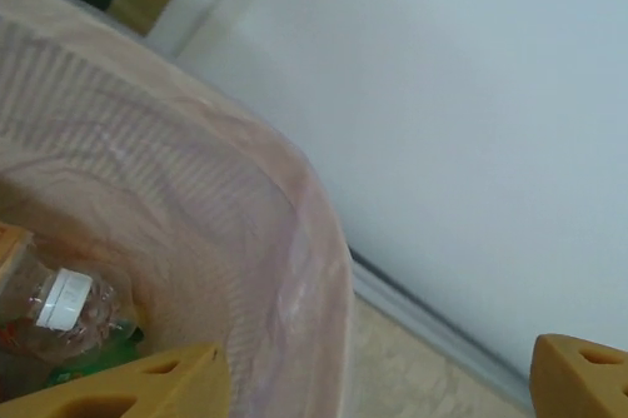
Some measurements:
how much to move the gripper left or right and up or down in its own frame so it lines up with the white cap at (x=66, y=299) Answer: Left: 16 centimetres and down: 9 centimetres
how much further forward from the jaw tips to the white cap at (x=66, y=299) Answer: 13 centimetres
